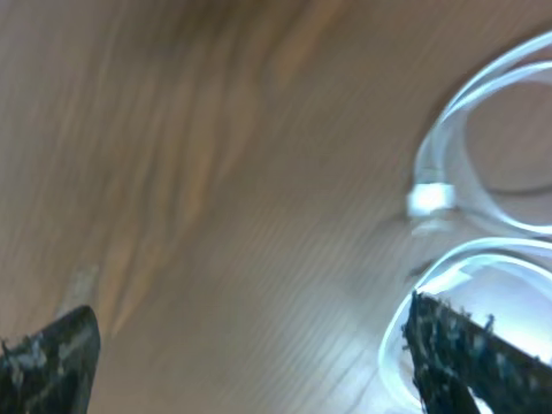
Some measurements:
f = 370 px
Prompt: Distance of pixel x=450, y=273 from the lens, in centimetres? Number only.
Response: 22.6

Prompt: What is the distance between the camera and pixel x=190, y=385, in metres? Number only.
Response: 0.276

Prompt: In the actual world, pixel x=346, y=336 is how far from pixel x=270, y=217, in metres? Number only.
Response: 0.091

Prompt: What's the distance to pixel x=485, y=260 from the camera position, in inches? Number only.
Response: 8.7

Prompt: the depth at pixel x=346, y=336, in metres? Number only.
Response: 0.245

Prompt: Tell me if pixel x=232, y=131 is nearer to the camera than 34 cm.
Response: yes

